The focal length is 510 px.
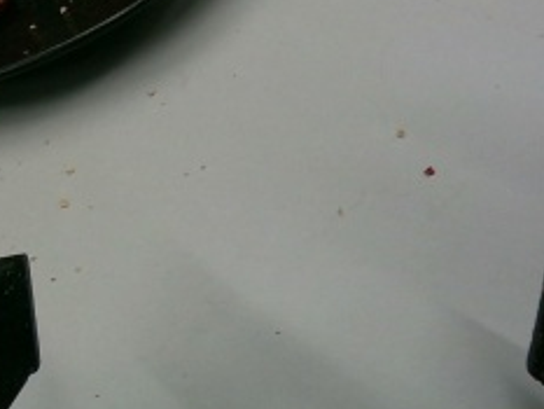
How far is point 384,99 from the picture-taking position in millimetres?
158

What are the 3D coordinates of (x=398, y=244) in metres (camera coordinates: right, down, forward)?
(0.031, 0.010, 0.129)

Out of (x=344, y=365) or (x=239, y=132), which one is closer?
(x=344, y=365)

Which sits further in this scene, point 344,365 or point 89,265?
point 89,265

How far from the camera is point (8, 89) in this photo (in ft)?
0.628

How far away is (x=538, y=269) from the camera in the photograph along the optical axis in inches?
4.71

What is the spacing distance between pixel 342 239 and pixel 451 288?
0.093 ft

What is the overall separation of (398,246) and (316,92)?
61mm

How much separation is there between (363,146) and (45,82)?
0.124 meters

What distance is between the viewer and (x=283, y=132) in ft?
0.514

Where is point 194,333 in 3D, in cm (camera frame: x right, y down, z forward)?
(-1.9, 3.2, 12.2)

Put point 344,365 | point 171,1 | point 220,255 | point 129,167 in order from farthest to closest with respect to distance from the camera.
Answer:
1. point 171,1
2. point 129,167
3. point 220,255
4. point 344,365

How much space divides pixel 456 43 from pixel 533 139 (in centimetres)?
4.4

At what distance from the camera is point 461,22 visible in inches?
6.81

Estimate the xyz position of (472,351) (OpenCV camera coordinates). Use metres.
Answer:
(0.043, 0.032, 0.111)

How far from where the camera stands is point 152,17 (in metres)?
0.204

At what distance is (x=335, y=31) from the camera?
18.1 cm

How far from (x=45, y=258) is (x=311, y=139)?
0.281 feet

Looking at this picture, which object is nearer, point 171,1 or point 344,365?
point 344,365

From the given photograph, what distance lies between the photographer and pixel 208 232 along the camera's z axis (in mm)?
139

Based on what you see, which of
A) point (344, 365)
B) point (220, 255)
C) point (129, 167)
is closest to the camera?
point (344, 365)

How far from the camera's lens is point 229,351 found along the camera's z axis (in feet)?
0.387
